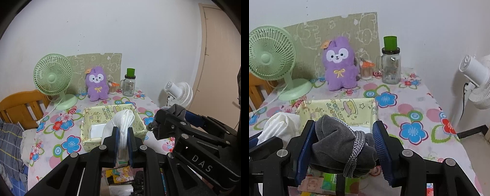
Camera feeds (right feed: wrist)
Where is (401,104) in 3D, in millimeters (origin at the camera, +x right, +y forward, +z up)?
(109, 502, -21)

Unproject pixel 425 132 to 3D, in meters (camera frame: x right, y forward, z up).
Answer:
(0.157, 0.391, -0.096)

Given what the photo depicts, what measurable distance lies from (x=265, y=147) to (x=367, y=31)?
622 mm

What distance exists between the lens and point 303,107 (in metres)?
0.372

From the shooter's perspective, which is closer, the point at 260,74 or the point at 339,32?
the point at 260,74

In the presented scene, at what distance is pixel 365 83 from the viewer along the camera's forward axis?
639 millimetres

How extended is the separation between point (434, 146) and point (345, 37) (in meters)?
0.556

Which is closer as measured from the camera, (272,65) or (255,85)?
(272,65)

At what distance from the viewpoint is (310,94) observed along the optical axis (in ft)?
1.957

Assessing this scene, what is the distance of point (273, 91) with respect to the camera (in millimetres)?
636

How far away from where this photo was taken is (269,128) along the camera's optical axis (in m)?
0.126

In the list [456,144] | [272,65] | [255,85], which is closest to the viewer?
[456,144]

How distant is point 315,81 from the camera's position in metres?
0.691

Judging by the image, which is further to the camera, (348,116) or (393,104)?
(393,104)

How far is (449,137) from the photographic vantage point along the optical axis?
0.363m

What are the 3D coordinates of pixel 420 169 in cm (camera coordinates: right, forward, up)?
(2.7, 6.8, -3.7)

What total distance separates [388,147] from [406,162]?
0.62 inches

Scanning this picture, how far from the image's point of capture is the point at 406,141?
371 millimetres

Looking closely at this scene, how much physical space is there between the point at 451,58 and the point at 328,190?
0.814 meters

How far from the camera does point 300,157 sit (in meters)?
0.072

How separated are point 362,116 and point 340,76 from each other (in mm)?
248

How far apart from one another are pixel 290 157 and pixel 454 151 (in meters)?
0.381

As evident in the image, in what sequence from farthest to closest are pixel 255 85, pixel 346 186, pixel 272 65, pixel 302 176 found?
pixel 255 85 > pixel 272 65 > pixel 346 186 > pixel 302 176
